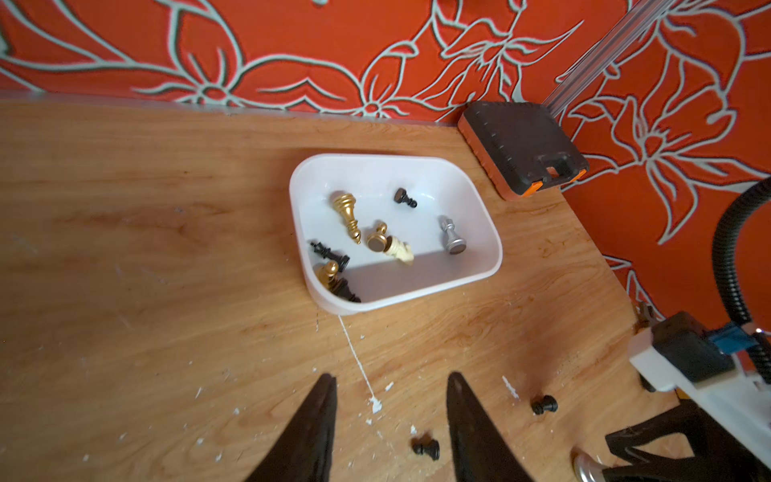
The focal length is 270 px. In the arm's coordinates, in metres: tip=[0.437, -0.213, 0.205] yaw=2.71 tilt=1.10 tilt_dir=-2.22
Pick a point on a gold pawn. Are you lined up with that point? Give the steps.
Gold pawn: at (377, 240)
Where the gripper would land if lowered straight down: (308, 410)
Offset right in the picture ≈ 0.050 m
Offset up in the picture ≈ 0.161 m
Picture right, in the arm's axes = (cos(yaw), sin(yaw)) = (cos(2.71), sin(2.71)) = (-0.908, 0.418)
Picture up, in the arm's axes = (-sin(yaw), cos(yaw)) = (-0.418, -0.908)
Move = offset right * picture right + offset up * picture up = 0.050 * (-0.908, 0.418) + 0.161 * (-0.418, -0.908) = (-0.113, -0.125) m
New position = tip + move = (0.437, -0.213) + (-0.113, -0.125) = (0.324, -0.338) m
Distance to move = sqrt((-0.113)^2 + (-0.125)^2) = 0.169 m
Lined up (within 0.02 m)? 0.169 >= 0.02, so no
